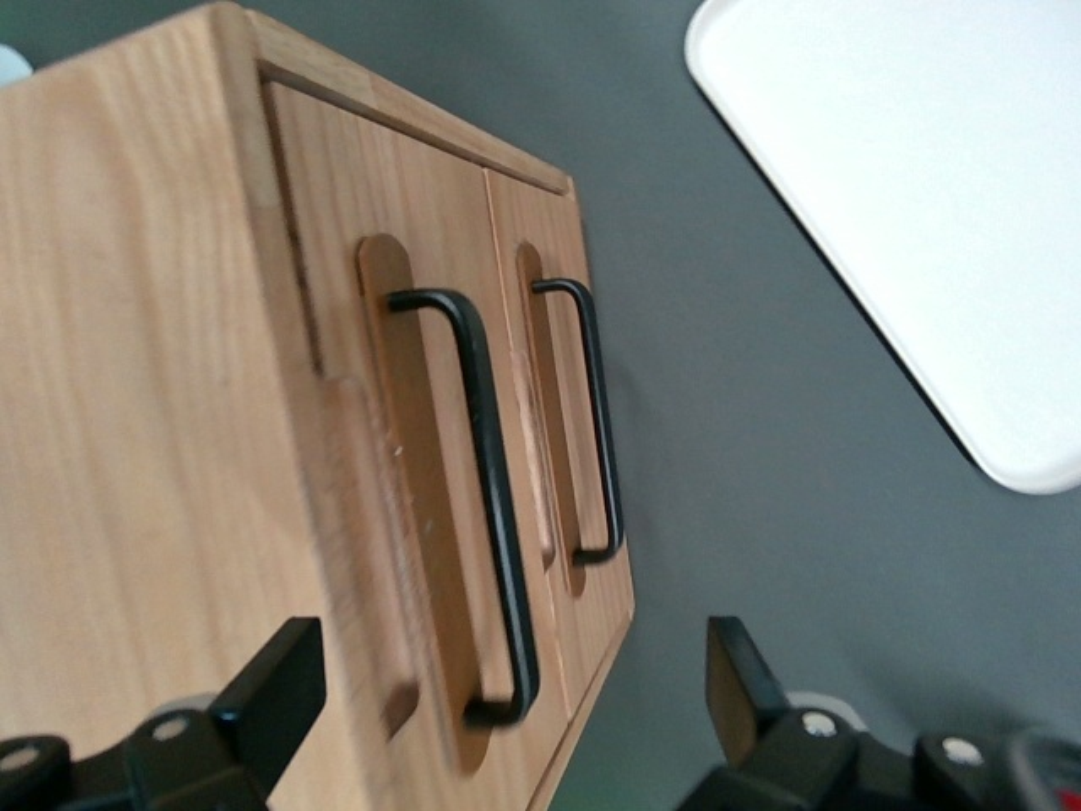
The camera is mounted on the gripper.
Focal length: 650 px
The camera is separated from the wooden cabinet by 181mm.
